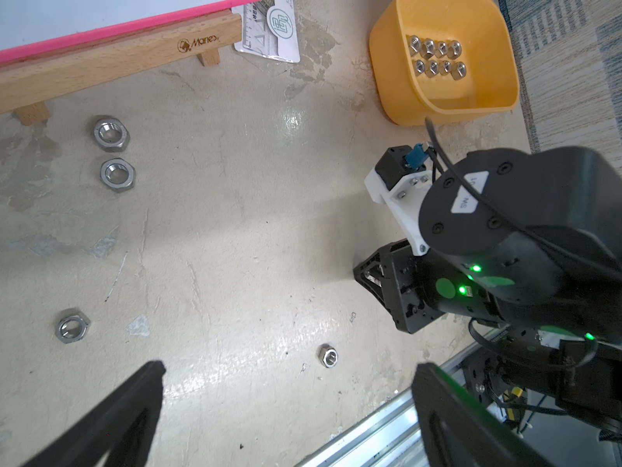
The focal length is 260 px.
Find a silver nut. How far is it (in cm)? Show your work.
Location: (111, 133)
Edges: (111, 118), (111, 151)
Span in pixels = 151 − 118 = 33 px
Actual span ≈ 2.6 cm
Distance = focal length × actual span / span in pixels = 260 × 2.6 / 33 = 20.5 cm
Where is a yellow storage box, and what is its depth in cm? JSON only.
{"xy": [469, 21], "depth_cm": 40.7}
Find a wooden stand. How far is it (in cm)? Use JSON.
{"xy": [13, 86], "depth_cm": 15.7}
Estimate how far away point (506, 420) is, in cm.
39.4
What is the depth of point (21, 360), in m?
0.19
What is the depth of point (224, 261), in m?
0.26
